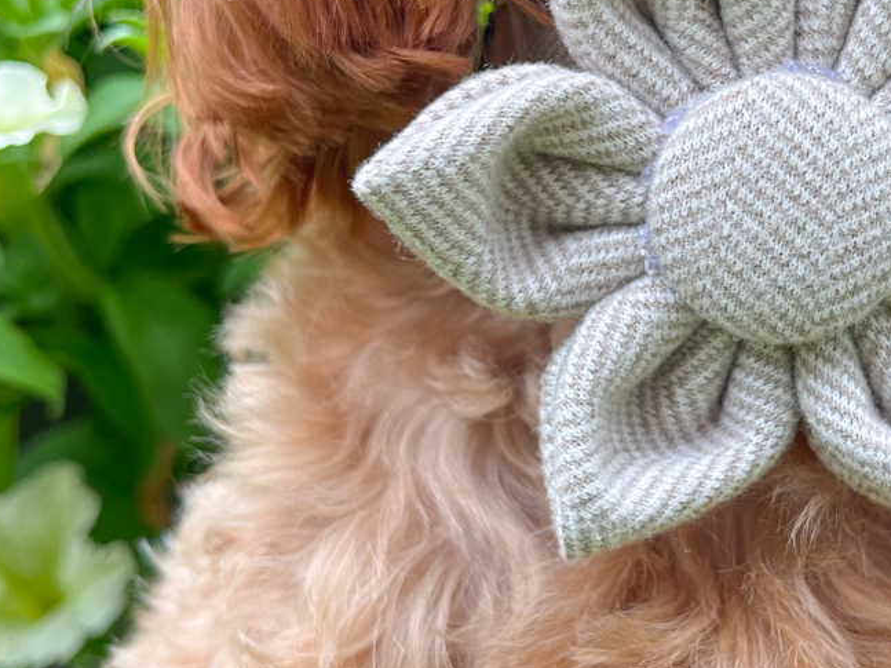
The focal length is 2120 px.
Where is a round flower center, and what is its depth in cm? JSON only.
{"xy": [782, 207], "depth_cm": 26.8}
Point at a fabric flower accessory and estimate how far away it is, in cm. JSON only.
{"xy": [788, 192], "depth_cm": 26.8}
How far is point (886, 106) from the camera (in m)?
0.276
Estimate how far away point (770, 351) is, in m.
0.280
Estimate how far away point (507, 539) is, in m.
0.297
